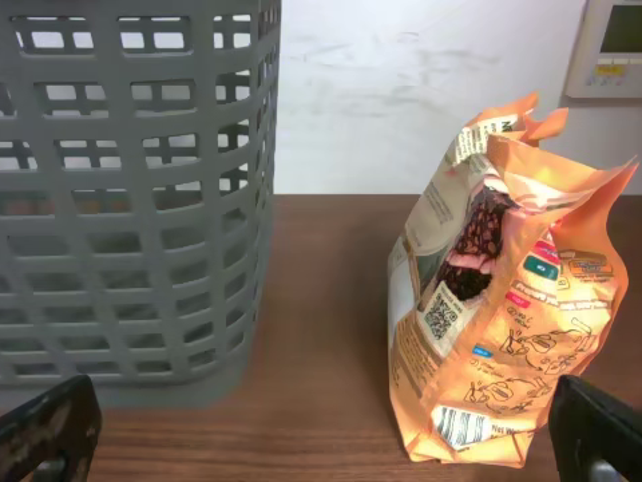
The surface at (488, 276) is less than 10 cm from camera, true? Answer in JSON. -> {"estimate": false}
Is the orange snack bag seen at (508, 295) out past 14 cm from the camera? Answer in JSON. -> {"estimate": true}
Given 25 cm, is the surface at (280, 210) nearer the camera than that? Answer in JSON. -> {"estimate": false}
